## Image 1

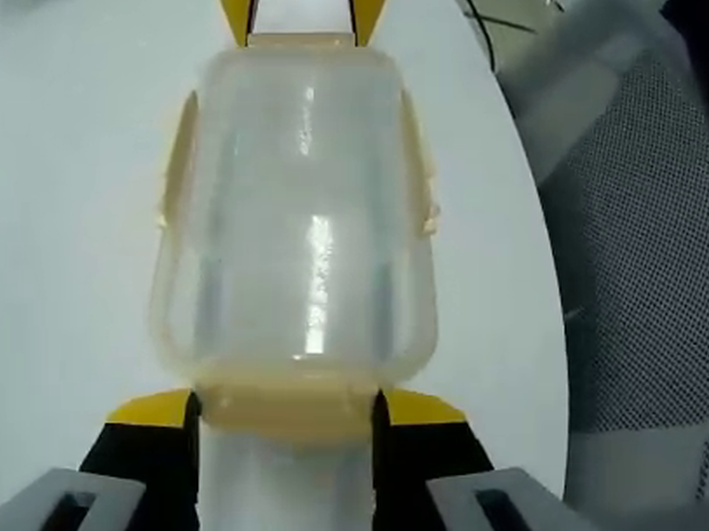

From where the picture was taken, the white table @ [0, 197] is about 201 mm away.
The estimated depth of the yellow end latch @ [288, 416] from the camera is 119 mm.
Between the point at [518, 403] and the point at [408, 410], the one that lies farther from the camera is the point at [518, 403].
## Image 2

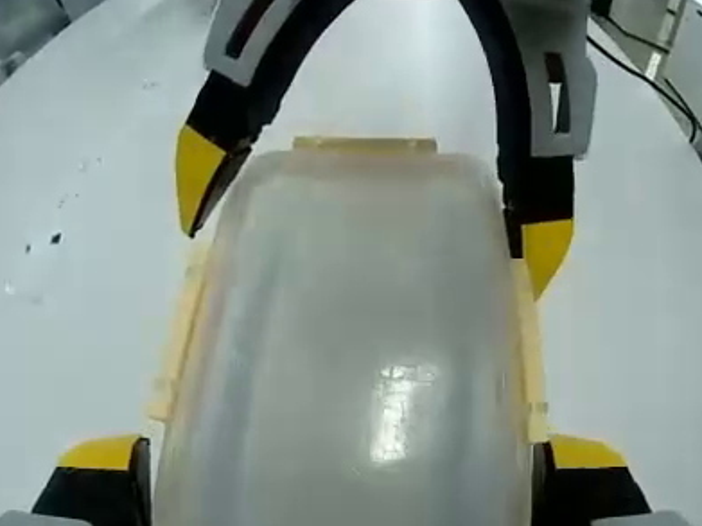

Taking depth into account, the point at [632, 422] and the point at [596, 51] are 479 mm apart.
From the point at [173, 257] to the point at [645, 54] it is 3625 mm.
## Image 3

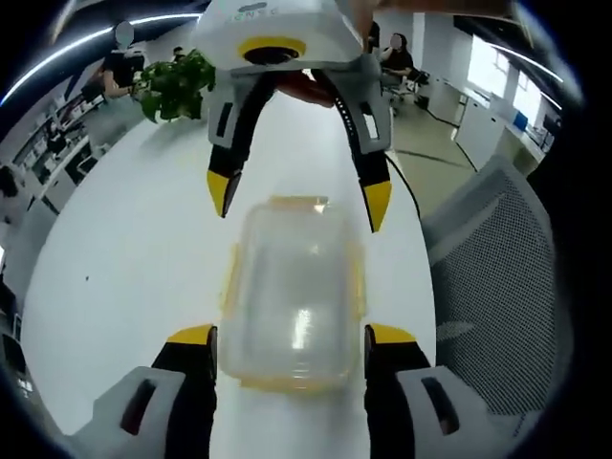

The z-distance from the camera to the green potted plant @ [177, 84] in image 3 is 362 mm.
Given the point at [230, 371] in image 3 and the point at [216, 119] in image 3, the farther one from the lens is the point at [230, 371] in image 3.
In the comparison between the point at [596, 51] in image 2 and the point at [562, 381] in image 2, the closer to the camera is the point at [562, 381] in image 2.
